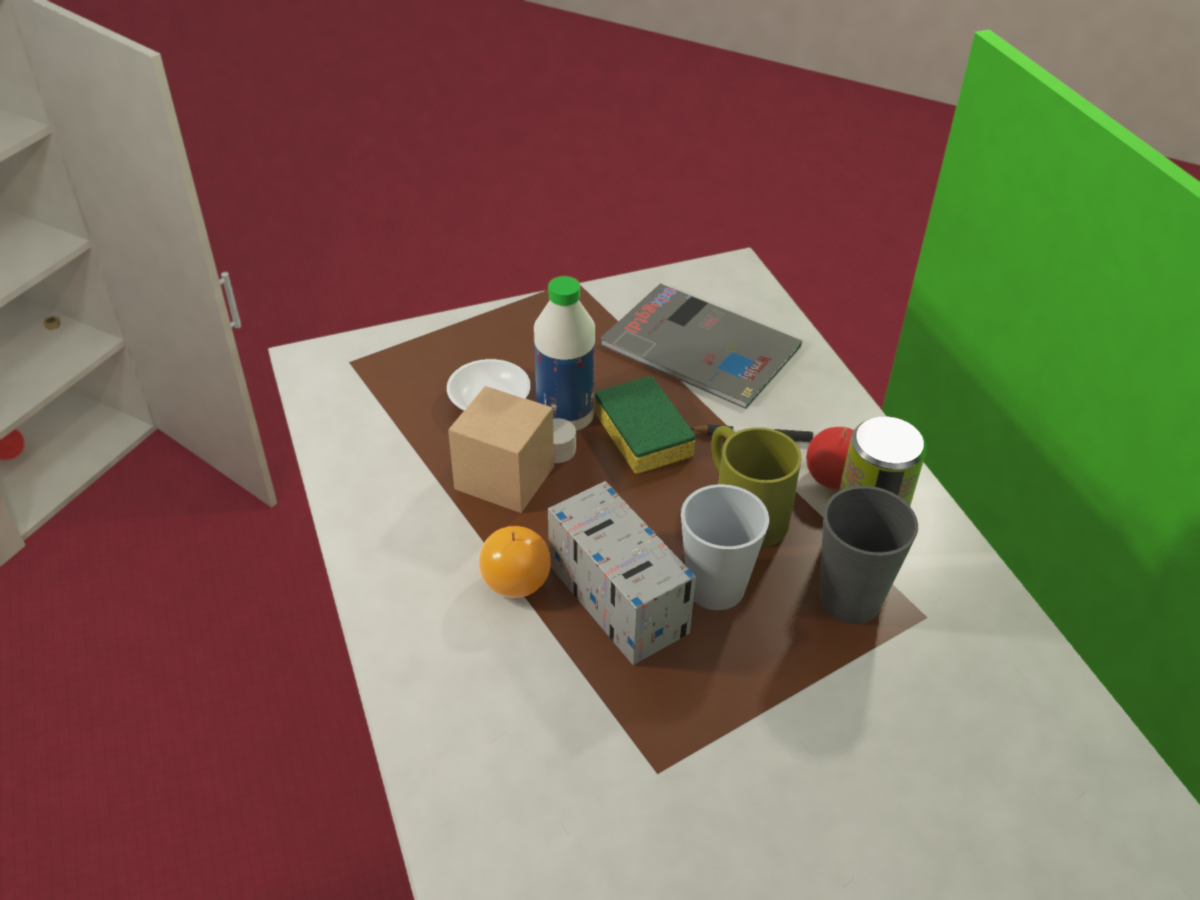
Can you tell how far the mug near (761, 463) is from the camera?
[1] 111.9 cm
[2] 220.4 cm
1
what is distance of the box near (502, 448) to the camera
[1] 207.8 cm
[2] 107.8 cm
2
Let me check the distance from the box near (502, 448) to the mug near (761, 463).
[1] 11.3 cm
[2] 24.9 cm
2
